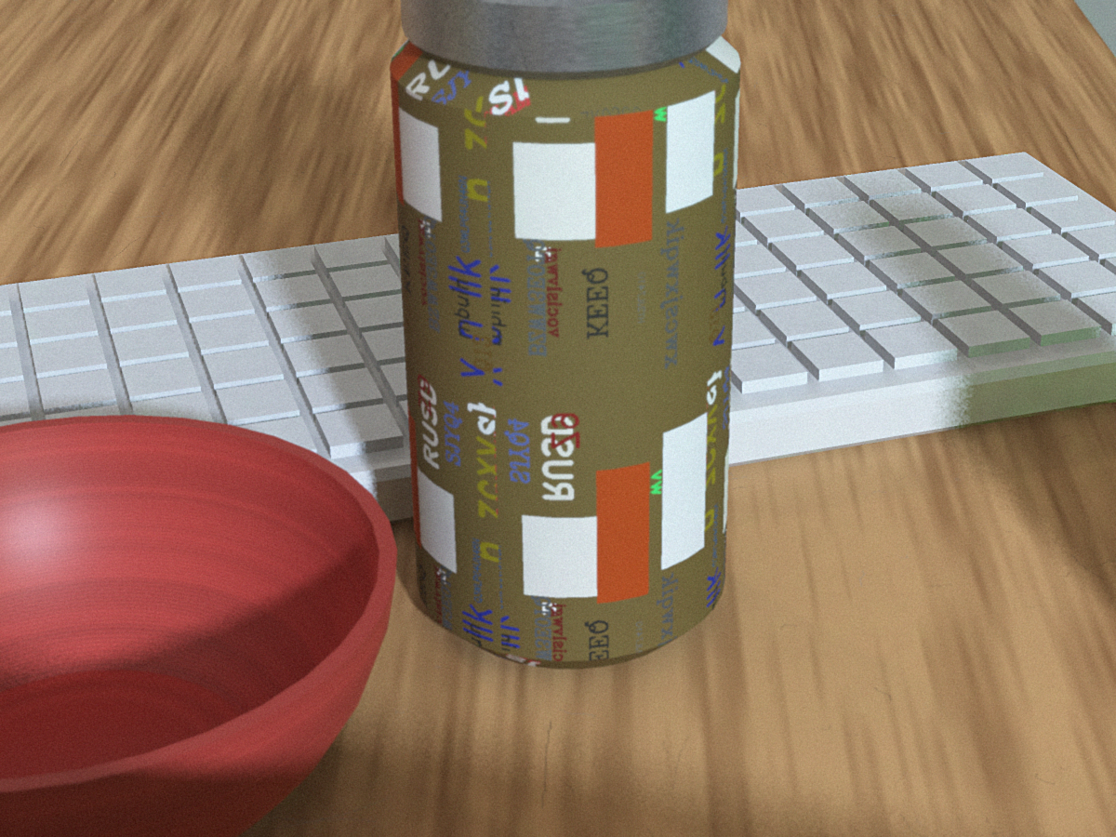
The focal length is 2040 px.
The camera is separated from the surface at (x=682, y=294) by 35.7 cm.
The z-distance from the camera to the surface at (x=127, y=579) is 39.1 cm.
In camera coordinates, the surface at (x=705, y=300) has a depth of 36.2 cm.
